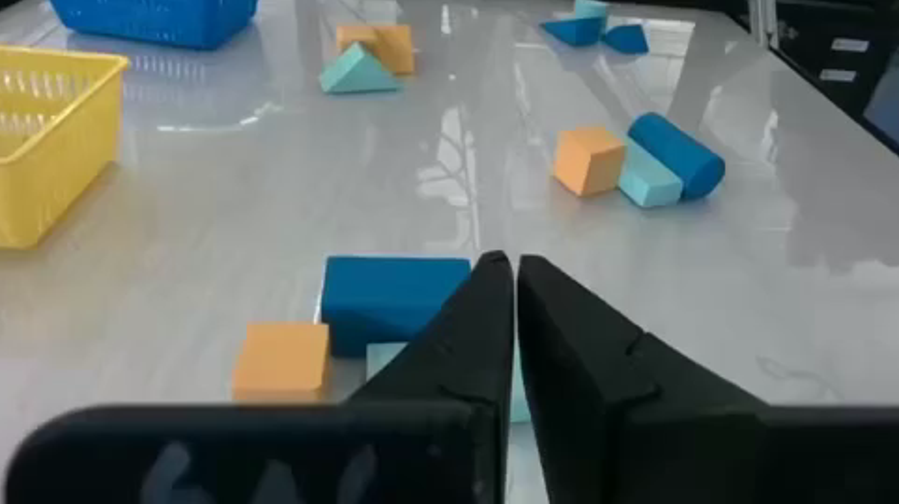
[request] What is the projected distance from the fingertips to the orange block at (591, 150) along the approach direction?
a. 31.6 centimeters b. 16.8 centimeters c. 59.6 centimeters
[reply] a. 31.6 centimeters
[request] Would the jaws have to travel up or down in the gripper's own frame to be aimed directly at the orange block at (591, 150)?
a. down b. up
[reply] a. down
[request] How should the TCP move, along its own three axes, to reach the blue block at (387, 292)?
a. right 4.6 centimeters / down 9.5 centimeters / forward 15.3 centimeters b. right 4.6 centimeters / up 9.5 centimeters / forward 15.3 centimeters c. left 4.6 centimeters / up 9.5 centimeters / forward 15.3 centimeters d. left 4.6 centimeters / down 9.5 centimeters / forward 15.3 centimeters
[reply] d. left 4.6 centimeters / down 9.5 centimeters / forward 15.3 centimeters
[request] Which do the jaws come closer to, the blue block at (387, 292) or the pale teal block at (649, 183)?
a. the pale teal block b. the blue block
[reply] b. the blue block
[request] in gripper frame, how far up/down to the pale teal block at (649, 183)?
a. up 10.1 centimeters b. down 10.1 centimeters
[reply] b. down 10.1 centimeters
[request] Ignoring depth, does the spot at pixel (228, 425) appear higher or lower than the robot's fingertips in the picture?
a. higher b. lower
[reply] b. lower
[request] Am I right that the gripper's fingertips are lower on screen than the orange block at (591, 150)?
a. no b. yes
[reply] b. yes
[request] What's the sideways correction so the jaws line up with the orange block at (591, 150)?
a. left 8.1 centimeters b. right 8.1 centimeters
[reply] b. right 8.1 centimeters
